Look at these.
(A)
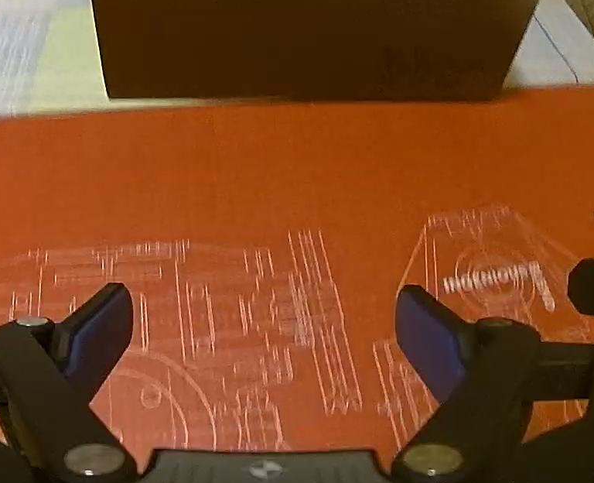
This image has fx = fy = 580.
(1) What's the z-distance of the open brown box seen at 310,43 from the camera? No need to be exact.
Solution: 16 inches
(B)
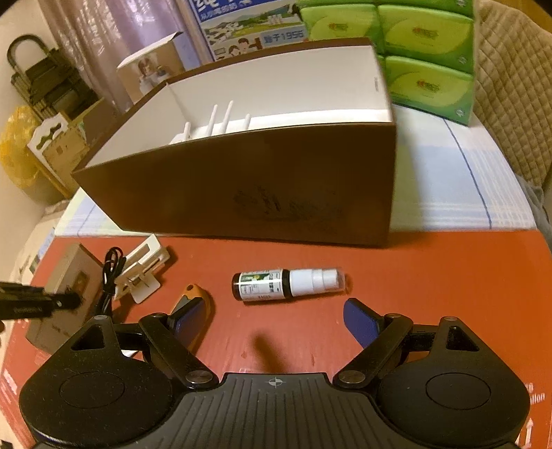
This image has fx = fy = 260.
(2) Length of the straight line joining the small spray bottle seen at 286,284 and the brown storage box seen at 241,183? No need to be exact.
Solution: 3 inches
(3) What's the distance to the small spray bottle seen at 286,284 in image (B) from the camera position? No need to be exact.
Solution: 8 inches
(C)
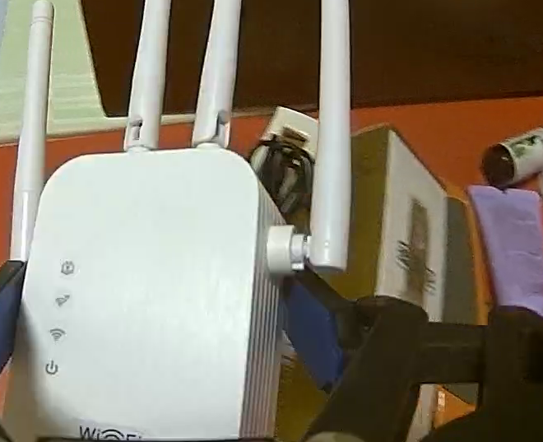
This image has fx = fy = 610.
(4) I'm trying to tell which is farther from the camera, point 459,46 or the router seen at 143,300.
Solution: point 459,46
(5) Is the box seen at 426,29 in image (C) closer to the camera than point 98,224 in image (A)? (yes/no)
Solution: yes
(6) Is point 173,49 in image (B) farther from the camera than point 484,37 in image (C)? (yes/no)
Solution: yes
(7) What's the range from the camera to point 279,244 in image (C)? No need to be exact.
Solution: 5 inches
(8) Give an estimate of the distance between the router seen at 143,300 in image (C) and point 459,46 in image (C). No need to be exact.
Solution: 11 inches
